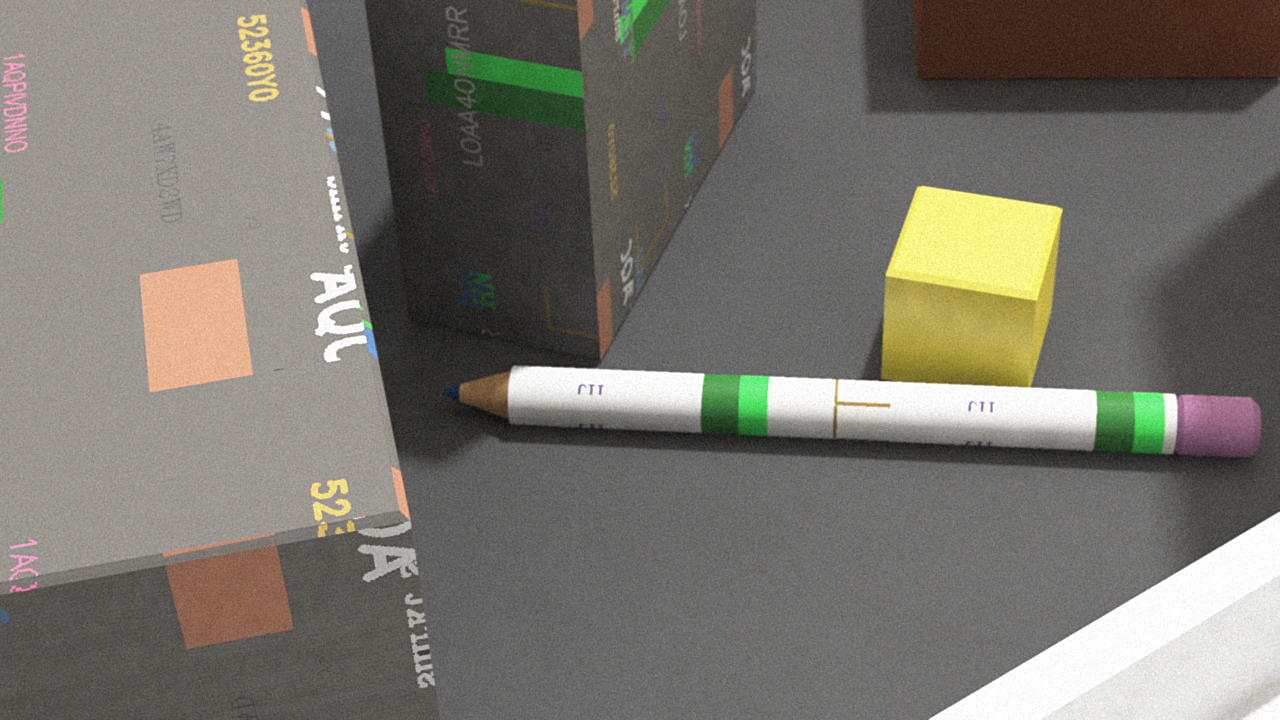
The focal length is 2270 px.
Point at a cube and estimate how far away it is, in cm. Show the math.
Location: (969, 290)
Opposite edges: (958, 384), (979, 195)
Size in pixels = √((979 − 958)² + (384 − 195)²) = 190 px
Actual size ≈ 2.7 cm
Depth = focal length × actual size / size in pixels = 2270 × 2.7 / 190 = 32.3 cm
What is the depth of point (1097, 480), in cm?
30.7
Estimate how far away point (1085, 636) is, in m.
0.254
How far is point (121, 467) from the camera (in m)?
0.213
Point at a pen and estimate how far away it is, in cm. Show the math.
Location: (870, 410)
Opposite edges: (443, 391), (1260, 428)
Size in pixels = √((1260 − 443)² + (428 − 391)²) = 818 px
Actual size ≈ 11.2 cm
Depth = focal length × actual size / size in pixels = 2270 × 11.2 / 818 = 31.1 cm
